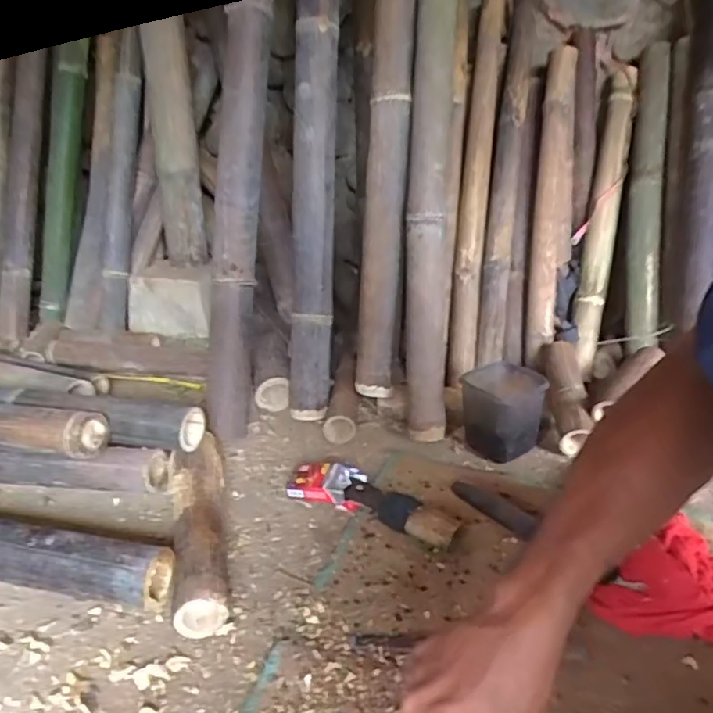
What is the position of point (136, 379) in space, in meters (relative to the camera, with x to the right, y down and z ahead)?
(-0.446, 0.047, 1.199)

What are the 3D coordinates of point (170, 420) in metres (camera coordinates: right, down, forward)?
(-0.257, 0.088, 0.816)

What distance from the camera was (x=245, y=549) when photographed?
0.761 metres

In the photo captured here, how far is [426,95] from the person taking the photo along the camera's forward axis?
0.935 m

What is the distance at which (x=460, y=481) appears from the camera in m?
0.876

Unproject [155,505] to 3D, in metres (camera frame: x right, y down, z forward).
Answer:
(-0.289, 0.214, 0.848)

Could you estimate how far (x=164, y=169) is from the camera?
1381 mm

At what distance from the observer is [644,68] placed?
1.201 m

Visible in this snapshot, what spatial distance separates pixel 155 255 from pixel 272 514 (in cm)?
93.1

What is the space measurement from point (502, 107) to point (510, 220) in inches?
9.97

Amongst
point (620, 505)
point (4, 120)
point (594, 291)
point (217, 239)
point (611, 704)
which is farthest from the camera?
point (4, 120)

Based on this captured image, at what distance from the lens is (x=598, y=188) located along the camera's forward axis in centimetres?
119.8

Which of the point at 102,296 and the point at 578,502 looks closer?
the point at 578,502

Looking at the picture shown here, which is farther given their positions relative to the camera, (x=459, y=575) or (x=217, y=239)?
(x=217, y=239)

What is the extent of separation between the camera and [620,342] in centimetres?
117.3

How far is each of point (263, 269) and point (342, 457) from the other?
507 mm

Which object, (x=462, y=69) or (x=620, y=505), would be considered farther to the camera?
(x=462, y=69)

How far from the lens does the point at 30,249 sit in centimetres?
145.6

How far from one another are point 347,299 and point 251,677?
2.805ft

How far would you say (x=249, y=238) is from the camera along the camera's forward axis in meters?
0.944

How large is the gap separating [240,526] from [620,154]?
3.312ft

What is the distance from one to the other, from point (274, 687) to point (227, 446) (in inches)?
17.36

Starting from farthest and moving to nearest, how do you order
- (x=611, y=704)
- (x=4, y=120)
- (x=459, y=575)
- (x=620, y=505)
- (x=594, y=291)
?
(x=4, y=120)
(x=594, y=291)
(x=459, y=575)
(x=611, y=704)
(x=620, y=505)
